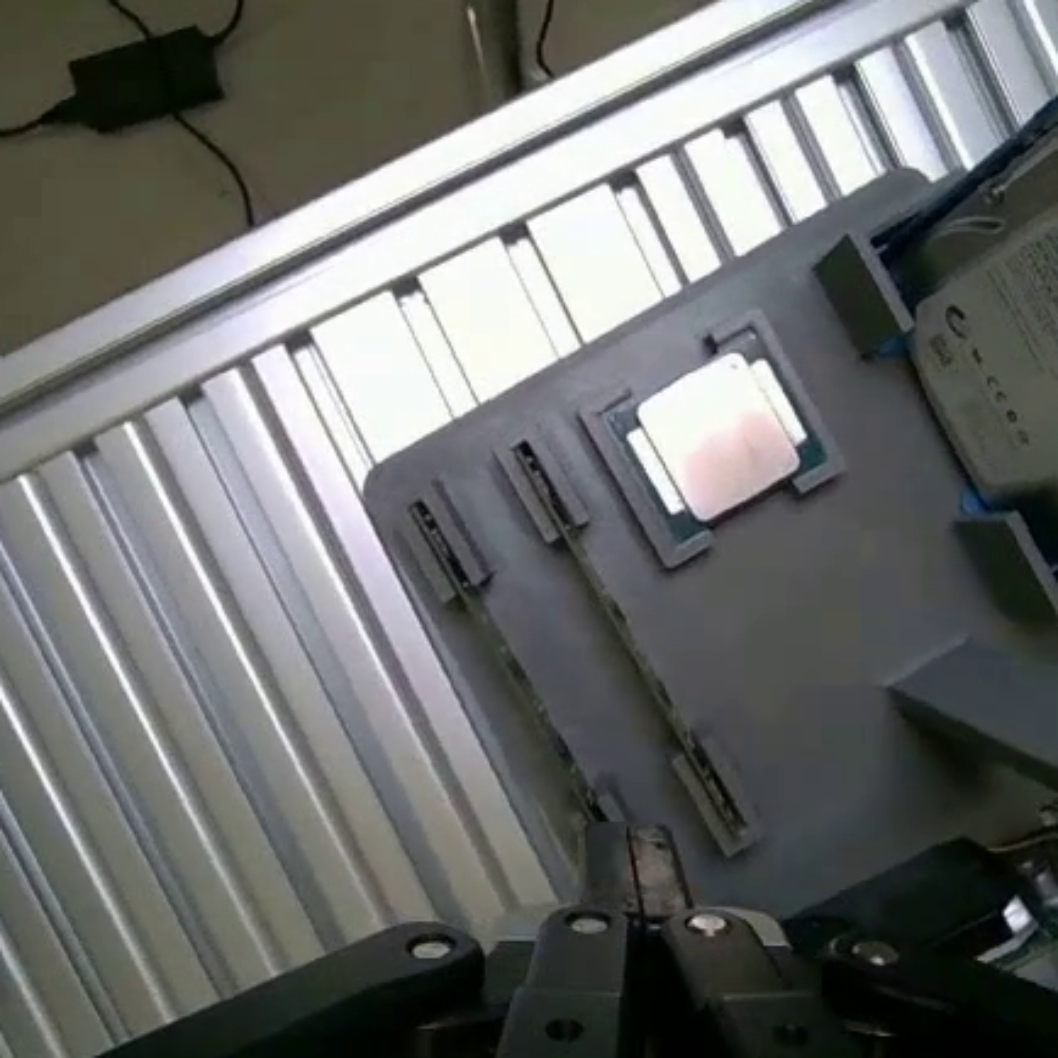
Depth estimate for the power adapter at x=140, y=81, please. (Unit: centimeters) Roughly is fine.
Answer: Around 115 cm.
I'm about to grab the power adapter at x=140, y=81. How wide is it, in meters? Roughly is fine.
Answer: That'd be about 0.09 m.
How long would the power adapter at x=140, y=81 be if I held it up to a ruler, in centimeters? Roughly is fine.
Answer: Around 19 cm long.
